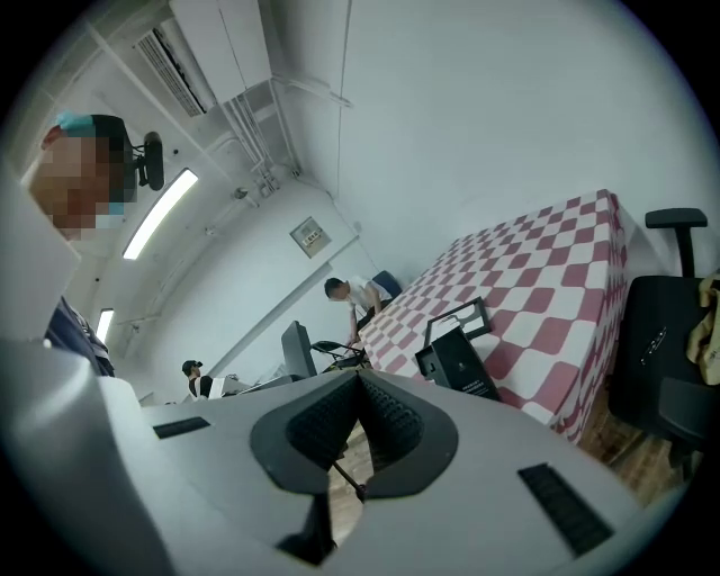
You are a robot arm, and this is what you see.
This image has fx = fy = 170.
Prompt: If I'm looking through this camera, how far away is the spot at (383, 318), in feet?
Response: Close to 3.2 feet.

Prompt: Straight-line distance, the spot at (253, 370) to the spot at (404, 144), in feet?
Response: Around 11.7 feet, point to point.

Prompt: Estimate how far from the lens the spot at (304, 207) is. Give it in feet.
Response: Close to 8.6 feet.

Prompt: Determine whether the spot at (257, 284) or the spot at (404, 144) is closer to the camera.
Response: It's the spot at (404, 144).

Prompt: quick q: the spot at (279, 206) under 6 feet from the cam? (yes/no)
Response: no

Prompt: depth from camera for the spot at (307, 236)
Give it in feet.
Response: Depth: 8.6 feet.

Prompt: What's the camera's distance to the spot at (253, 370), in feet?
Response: It's about 8.2 feet away.

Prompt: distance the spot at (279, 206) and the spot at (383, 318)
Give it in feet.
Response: approx 8.7 feet

